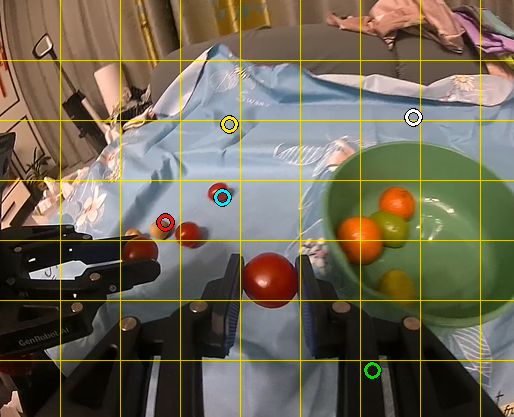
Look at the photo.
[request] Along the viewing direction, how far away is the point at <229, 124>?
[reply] about 0.434m
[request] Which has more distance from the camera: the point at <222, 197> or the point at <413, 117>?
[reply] the point at <413, 117>
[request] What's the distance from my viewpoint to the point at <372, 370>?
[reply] about 0.046m
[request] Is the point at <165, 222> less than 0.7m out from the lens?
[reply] yes
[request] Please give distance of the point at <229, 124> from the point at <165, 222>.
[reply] about 0.237m
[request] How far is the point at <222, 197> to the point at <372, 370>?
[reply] about 0.289m
